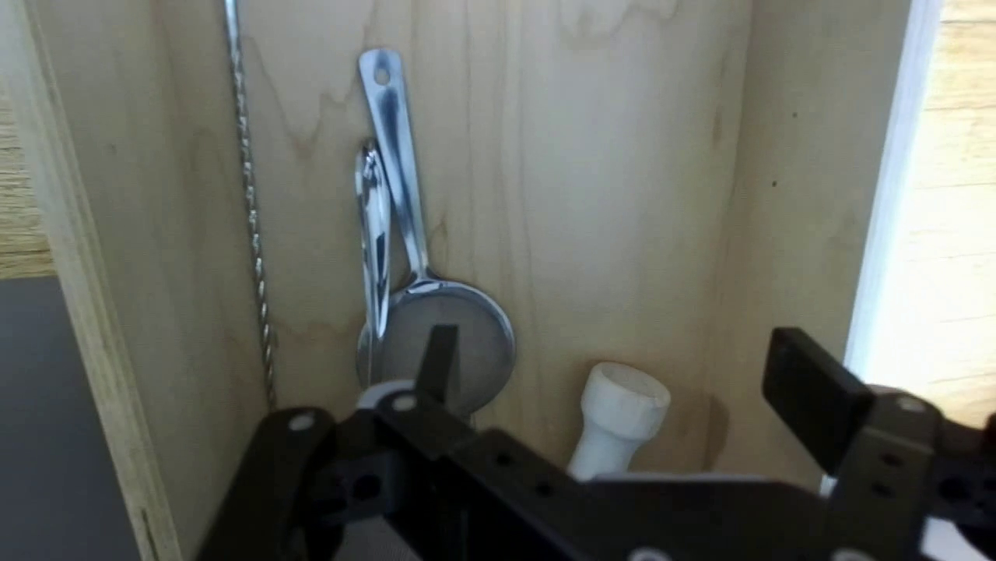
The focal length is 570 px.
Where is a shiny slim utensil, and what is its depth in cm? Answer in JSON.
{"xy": [371, 180], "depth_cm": 24.2}
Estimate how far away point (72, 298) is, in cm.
15.7
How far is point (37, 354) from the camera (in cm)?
25.3
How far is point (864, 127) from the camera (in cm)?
19.8
